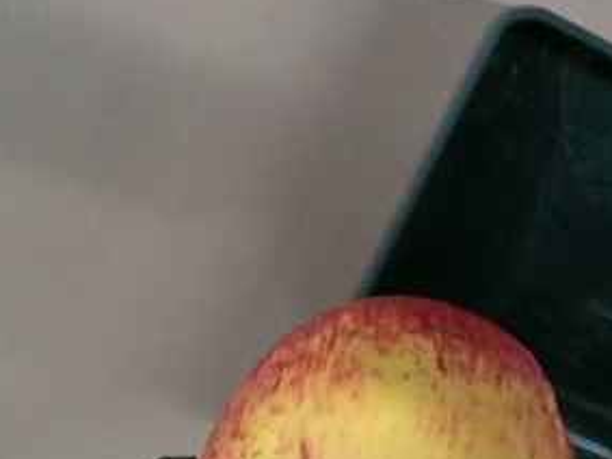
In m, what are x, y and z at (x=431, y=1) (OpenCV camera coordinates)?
(0.055, -0.100, 0.362)

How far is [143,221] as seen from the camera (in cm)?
42.8

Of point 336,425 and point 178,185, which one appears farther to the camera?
point 178,185

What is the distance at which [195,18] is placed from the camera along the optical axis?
388 millimetres

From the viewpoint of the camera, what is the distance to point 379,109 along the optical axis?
0.38 meters

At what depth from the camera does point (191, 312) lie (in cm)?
44.1

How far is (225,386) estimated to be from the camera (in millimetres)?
452

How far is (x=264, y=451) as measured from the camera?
0.13 metres

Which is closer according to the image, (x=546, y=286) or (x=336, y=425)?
(x=336, y=425)

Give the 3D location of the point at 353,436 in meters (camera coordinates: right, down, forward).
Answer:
(0.007, 0.031, 0.128)

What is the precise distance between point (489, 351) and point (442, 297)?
26.2 centimetres

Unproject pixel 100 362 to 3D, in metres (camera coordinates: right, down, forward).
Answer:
(-0.105, 0.069, 0.462)

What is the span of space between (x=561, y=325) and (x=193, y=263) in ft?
0.60

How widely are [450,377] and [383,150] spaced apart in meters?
0.26

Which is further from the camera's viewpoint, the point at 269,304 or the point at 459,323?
the point at 269,304

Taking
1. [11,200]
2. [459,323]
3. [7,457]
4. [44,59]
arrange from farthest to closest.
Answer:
[7,457] → [11,200] → [44,59] → [459,323]

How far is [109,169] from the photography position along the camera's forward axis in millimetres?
422

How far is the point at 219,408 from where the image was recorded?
45.7 cm

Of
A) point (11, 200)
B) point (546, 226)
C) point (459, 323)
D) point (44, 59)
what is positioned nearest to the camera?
point (459, 323)

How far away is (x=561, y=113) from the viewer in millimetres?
364

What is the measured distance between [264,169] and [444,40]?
0.10 meters

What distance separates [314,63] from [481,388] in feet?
0.88

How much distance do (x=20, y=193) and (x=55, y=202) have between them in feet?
0.06
